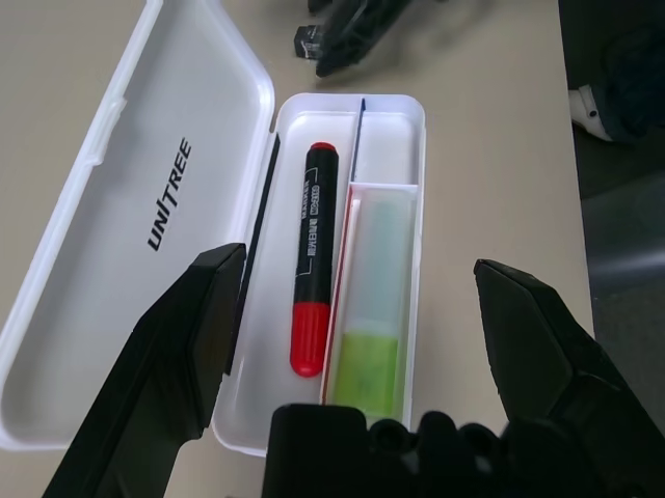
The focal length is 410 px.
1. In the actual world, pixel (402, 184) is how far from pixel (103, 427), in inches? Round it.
7 in
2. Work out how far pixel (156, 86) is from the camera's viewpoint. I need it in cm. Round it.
18 cm
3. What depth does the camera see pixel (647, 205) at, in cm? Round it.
35 cm
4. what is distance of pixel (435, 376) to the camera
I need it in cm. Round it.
18 cm
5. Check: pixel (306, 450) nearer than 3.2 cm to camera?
nope
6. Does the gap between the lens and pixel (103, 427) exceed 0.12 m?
nope
